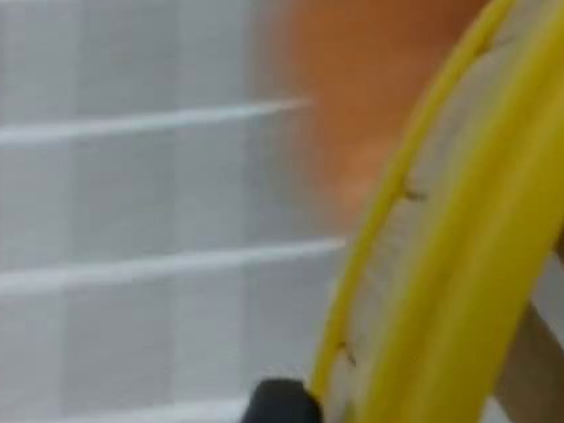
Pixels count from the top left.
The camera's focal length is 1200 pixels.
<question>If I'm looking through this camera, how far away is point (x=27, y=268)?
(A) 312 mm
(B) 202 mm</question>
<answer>(A) 312 mm</answer>
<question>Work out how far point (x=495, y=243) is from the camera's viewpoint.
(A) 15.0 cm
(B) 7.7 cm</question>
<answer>(B) 7.7 cm</answer>
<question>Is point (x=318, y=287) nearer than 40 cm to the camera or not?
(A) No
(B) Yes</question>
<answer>(B) Yes</answer>
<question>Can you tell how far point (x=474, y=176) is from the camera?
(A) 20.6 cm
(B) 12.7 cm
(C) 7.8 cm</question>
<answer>(C) 7.8 cm</answer>
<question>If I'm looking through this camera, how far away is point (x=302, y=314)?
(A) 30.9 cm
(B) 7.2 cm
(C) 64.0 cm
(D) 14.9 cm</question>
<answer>(A) 30.9 cm</answer>
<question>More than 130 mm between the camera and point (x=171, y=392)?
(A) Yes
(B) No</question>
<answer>(A) Yes</answer>
